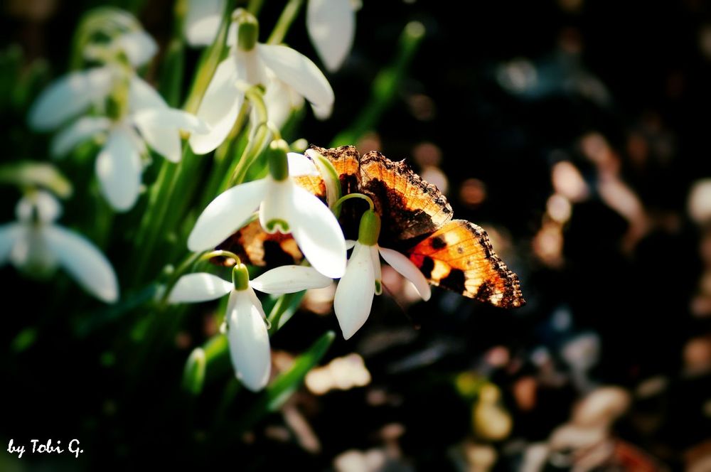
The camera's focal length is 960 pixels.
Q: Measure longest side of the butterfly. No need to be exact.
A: 41mm
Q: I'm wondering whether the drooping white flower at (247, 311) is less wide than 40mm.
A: Yes
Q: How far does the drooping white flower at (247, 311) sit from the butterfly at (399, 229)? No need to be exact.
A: 26mm
